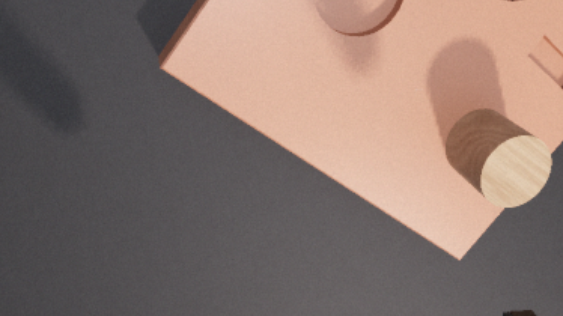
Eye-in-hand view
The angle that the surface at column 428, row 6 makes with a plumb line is 90°.
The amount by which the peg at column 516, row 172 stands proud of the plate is 2.1cm.
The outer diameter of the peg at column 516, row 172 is 2.0cm.
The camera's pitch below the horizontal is 65°.
